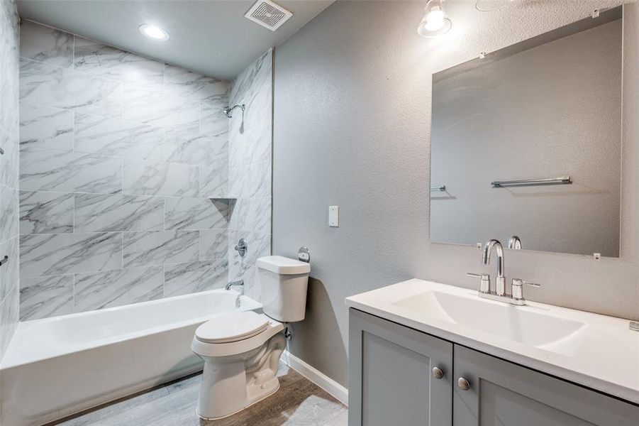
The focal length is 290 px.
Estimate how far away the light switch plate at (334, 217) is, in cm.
185.5
